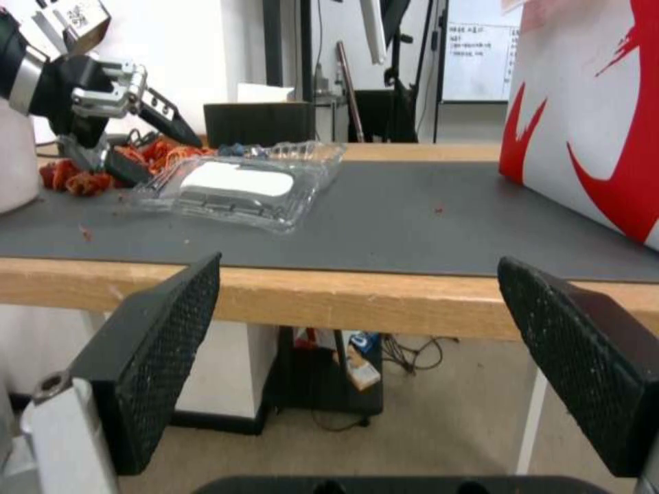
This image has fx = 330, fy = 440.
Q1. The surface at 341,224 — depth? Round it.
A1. 32 centimetres

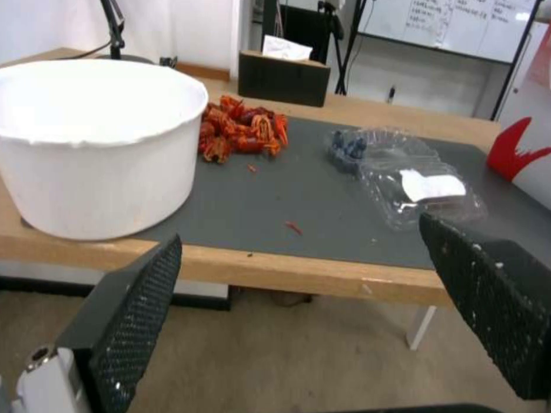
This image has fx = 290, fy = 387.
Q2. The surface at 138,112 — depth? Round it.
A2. 41 centimetres

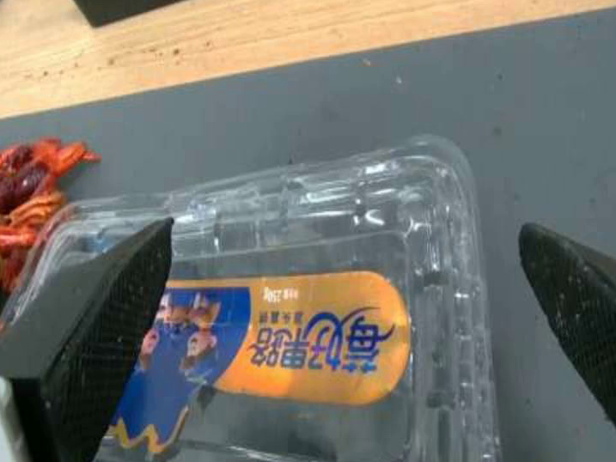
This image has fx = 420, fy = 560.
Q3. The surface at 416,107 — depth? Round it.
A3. 22 centimetres

